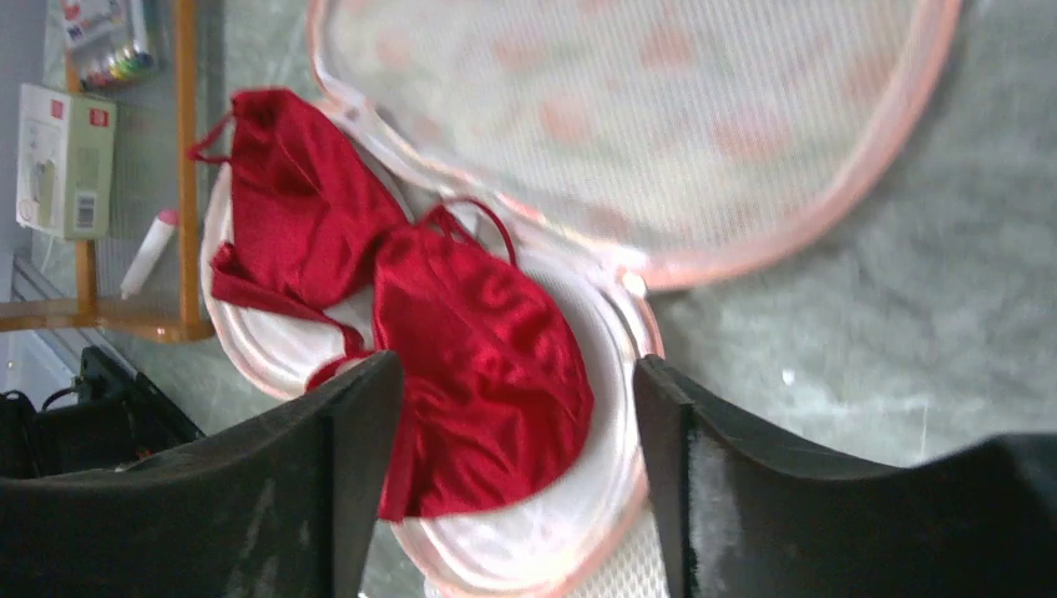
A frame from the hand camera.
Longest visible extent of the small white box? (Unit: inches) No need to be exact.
4

